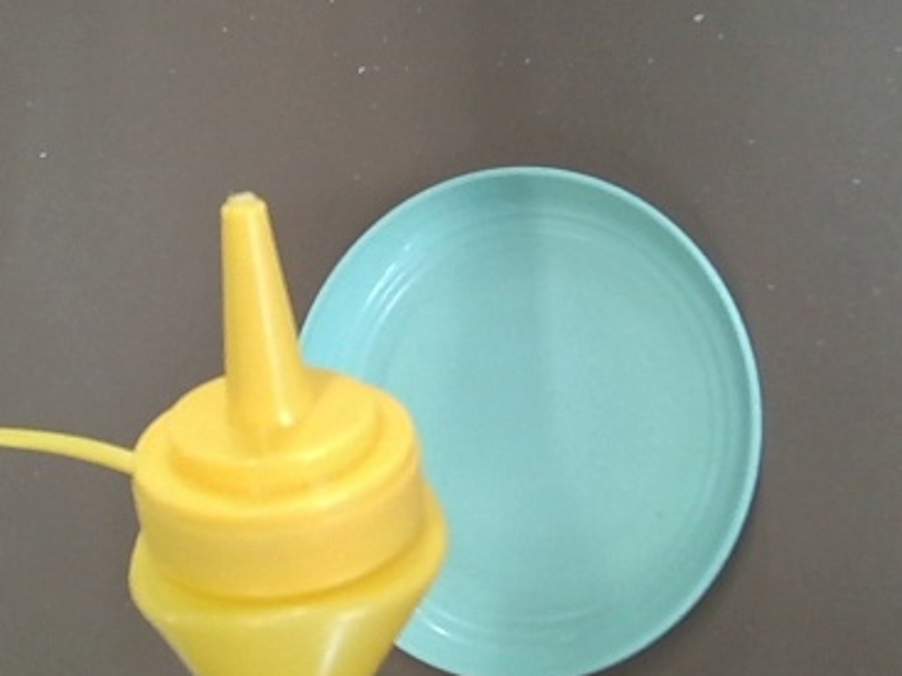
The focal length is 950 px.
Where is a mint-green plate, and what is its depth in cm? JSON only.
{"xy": [559, 338], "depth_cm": 37.8}
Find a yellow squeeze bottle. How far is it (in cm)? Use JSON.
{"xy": [291, 544], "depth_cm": 11.5}
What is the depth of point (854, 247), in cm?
33.0
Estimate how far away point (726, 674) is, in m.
0.343
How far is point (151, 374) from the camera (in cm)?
50.0
